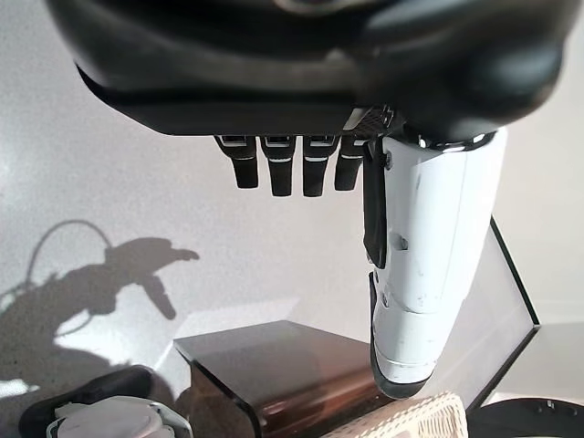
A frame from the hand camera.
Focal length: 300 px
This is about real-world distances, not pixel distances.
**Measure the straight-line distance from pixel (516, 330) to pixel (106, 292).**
161.0 centimeters

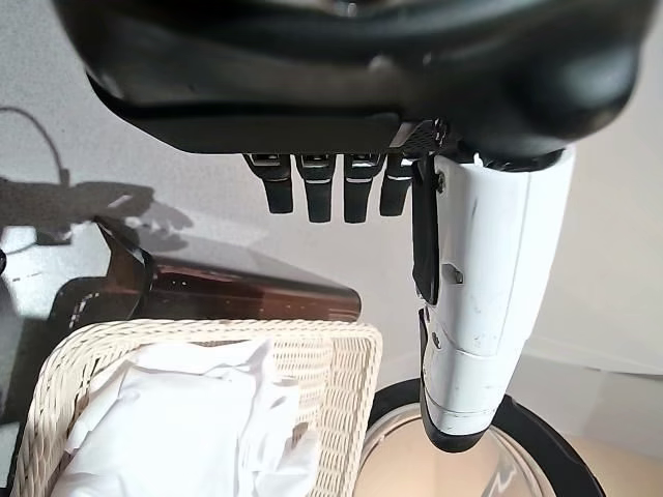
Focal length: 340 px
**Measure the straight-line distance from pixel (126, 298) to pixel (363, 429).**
45.0 centimeters

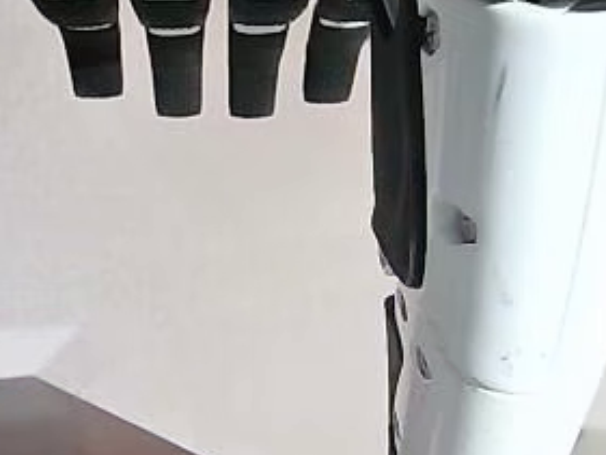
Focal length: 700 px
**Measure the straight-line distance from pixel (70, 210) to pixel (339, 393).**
54.1 centimeters

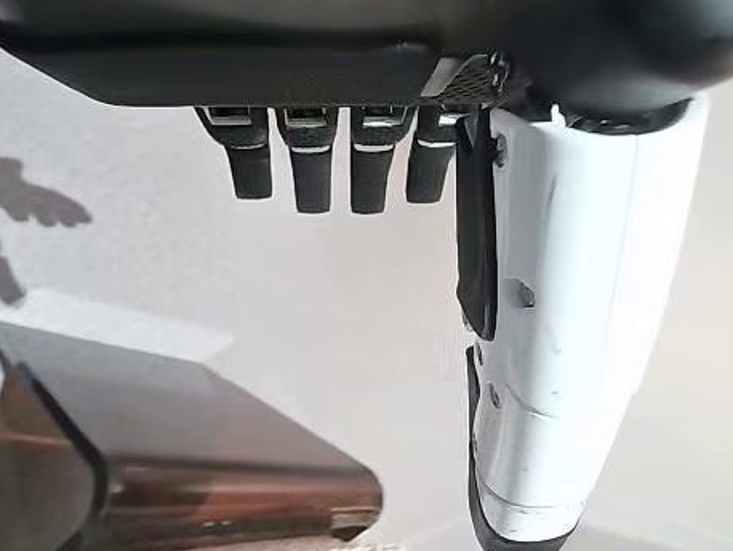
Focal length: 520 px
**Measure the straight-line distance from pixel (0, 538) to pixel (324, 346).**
50.6 centimeters

